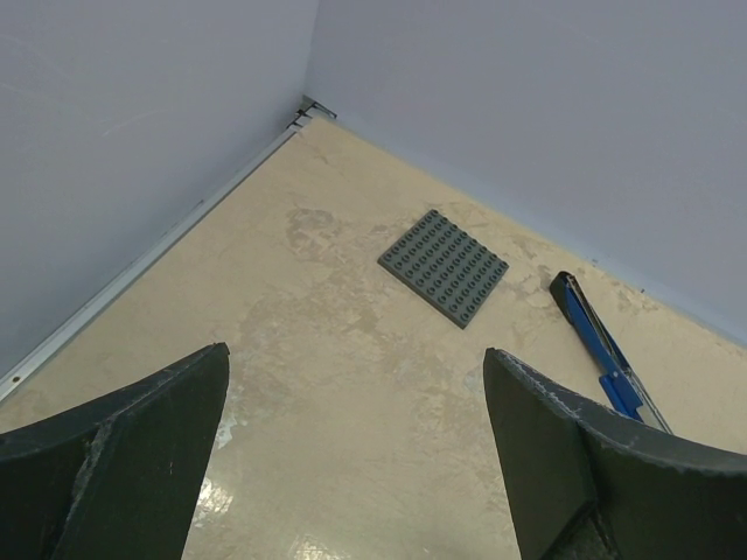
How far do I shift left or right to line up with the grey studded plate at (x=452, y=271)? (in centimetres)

right 9.7 cm

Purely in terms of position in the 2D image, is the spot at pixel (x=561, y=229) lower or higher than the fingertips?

higher

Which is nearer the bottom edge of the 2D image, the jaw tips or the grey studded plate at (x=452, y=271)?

the jaw tips

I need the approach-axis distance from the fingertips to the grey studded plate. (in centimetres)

30.0 cm

